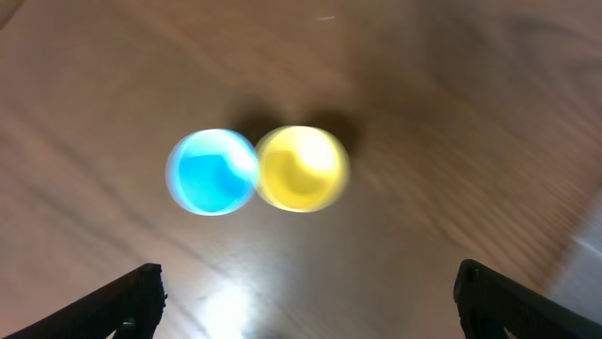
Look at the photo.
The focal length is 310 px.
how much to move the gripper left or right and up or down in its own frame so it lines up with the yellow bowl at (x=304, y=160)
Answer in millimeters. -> 1 millimeter right / 73 millimeters down
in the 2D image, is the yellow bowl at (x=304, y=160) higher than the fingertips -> yes
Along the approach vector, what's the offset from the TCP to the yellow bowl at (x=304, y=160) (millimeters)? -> about 251 millimeters
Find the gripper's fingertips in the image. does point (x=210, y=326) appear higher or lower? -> lower
